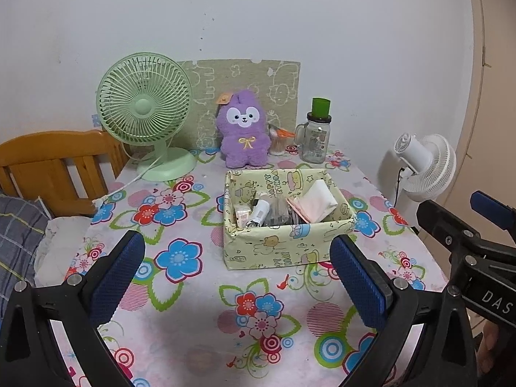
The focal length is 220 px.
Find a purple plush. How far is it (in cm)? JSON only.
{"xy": [240, 120], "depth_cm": 58.9}
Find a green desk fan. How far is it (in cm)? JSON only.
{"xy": [143, 95], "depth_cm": 40.4}
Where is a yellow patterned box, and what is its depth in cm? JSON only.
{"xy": [286, 245], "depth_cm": 29.2}
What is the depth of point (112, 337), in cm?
20.7
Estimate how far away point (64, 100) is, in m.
0.568
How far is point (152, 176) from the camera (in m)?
0.557
